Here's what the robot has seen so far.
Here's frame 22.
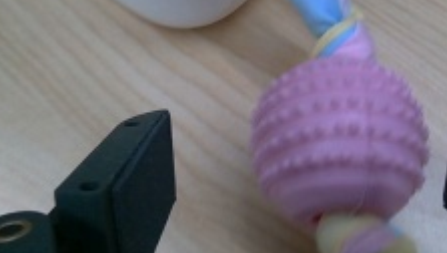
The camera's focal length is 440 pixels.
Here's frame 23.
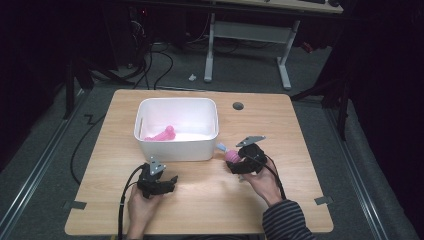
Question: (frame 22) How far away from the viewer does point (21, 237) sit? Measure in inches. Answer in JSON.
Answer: {"result_in": 2.7}

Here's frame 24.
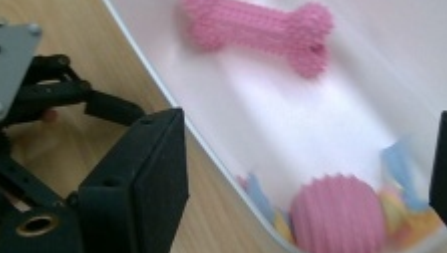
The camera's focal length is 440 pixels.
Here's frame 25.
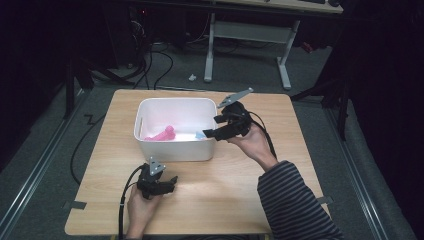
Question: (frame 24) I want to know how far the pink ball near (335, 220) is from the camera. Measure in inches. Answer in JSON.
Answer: {"result_in": 9.6}

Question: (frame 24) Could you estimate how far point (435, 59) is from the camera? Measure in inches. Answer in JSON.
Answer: {"result_in": 11.1}

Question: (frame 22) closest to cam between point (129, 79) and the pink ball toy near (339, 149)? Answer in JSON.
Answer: {"result": "pink ball toy near (339, 149)"}

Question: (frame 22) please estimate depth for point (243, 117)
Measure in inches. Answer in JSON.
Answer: {"result_in": 7.0}

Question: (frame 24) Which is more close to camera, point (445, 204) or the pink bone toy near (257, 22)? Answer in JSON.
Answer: {"result": "point (445, 204)"}

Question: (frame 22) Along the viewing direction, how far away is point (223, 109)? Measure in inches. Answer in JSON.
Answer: {"result_in": 7.1}

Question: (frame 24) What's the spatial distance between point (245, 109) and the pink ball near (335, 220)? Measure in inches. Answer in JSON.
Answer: {"result_in": 4.6}

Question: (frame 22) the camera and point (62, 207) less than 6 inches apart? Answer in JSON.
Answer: {"result": true}

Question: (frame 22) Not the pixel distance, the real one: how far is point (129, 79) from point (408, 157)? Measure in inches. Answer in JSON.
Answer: {"result_in": 4.7}

